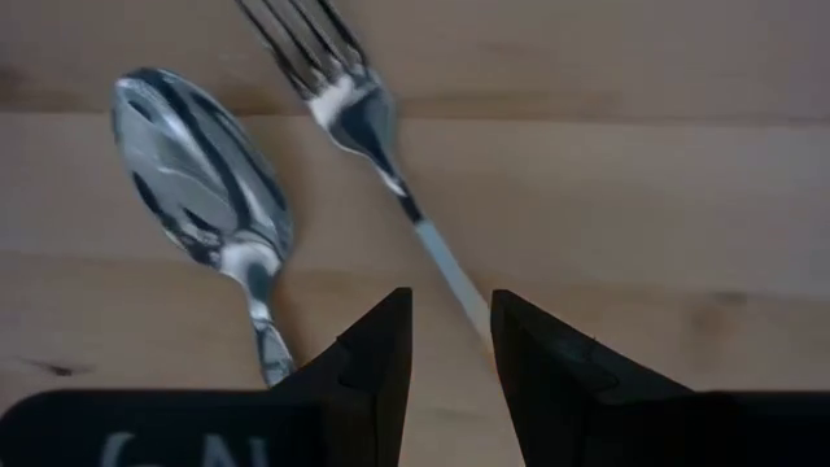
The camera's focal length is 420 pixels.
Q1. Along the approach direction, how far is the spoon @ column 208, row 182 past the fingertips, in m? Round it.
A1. 0.02 m

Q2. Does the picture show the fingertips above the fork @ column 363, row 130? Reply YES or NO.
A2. NO

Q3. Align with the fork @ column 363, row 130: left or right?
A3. Left

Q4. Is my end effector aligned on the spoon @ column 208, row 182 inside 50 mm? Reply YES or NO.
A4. NO

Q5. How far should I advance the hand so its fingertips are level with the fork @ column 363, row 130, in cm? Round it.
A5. 2 cm

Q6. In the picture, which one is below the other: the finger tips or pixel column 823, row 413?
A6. Pixel column 823, row 413

